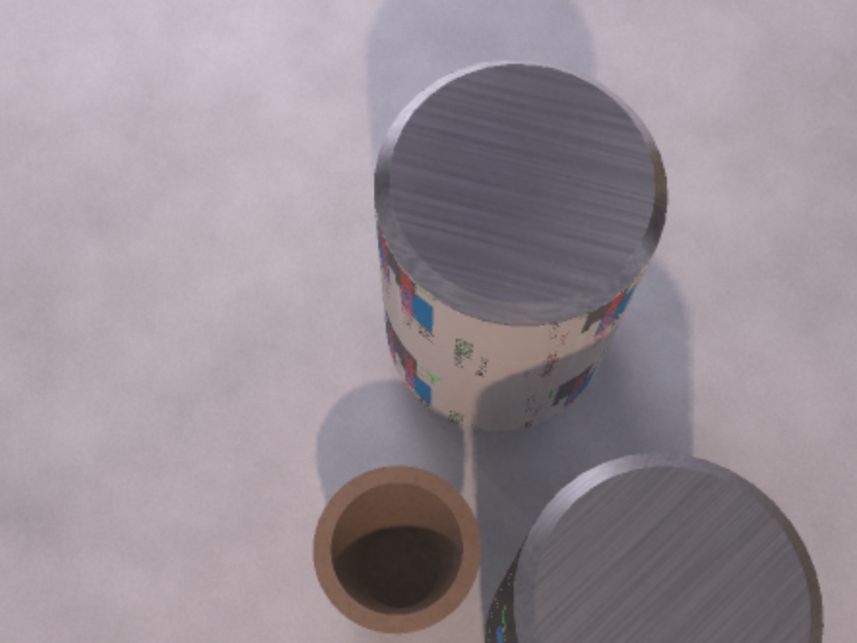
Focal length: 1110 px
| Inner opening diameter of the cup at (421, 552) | 4 cm |
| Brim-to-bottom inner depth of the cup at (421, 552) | 4 cm |
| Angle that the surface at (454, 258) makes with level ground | 0° |
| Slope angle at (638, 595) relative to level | 0° |
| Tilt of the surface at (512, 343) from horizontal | 90° |
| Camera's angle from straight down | 20° |
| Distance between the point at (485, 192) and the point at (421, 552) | 13 cm |
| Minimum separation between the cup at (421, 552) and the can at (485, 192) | 3 cm |
